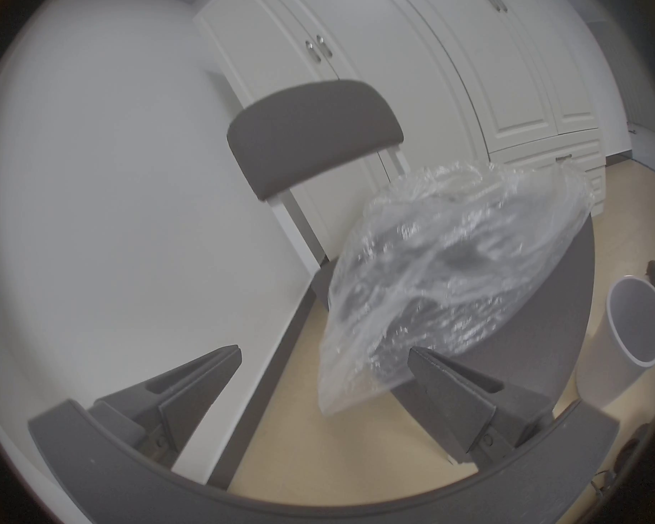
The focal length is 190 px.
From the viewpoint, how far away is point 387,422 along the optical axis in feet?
1.303

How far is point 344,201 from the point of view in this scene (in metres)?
0.745

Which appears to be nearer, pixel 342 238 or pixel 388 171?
pixel 388 171

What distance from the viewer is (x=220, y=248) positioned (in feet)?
2.152

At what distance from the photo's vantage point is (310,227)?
2.790ft

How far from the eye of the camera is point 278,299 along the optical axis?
85.7cm

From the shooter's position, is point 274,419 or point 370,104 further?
point 274,419

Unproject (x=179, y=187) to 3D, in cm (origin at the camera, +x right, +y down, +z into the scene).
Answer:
(-54.4, -27.2, 53.4)

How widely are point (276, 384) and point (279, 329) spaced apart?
244mm

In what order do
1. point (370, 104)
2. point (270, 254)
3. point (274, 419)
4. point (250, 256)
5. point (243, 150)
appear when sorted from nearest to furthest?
1. point (243, 150)
2. point (370, 104)
3. point (274, 419)
4. point (250, 256)
5. point (270, 254)

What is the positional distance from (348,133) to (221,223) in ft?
1.960

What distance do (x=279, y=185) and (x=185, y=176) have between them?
555 mm

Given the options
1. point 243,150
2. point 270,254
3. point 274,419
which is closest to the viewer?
point 243,150

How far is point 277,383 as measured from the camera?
2.232 ft

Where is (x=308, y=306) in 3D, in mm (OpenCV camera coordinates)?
(-110, 254, 1035)

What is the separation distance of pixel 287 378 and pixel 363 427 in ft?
1.267

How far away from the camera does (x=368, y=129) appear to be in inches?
13.85

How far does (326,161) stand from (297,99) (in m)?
0.149

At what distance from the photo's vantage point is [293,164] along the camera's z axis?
313 millimetres

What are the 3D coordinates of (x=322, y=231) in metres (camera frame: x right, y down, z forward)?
(-0.025, -0.139, 0.850)

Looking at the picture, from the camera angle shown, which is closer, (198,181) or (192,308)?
(192,308)

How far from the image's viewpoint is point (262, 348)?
694mm

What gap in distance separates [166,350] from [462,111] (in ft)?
3.927
